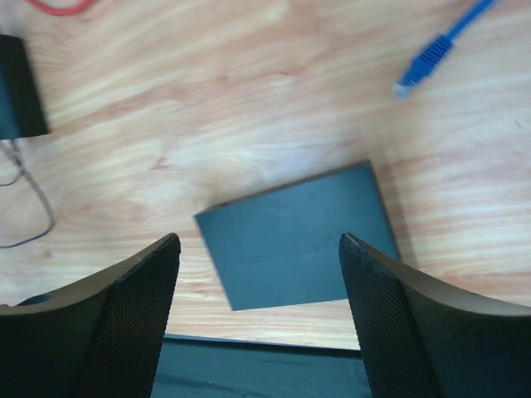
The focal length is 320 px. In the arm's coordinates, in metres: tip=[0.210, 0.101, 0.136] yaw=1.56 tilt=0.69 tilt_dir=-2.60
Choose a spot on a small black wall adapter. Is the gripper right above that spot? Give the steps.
Small black wall adapter: pixel (22, 119)
Going straight down, the gripper lands at: (315, 188)
Offset right in the picture ≈ -0.326 m
Offset up in the picture ≈ 0.045 m
Picture right, in the arm's axes = (cos(yaw), sin(yaw)) = (cos(1.56), sin(1.56)) = (0.011, 1.000)
Picture up, in the arm's axes = (-sin(yaw), cos(yaw)) = (-1.000, 0.011)
Move = offset right × picture right + offset up × picture up = -0.326 × (0.011, 1.000) + 0.045 × (-1.000, 0.011) = (-0.049, -0.326) m
Goal = tip + move = (0.210, 0.101) + (-0.049, -0.326) = (0.161, -0.225) m
Length of the move = √((-0.049)² + (-0.326)²) = 0.330 m
Lined up (within 0.02 m)? 0.330 ≥ 0.02, so no
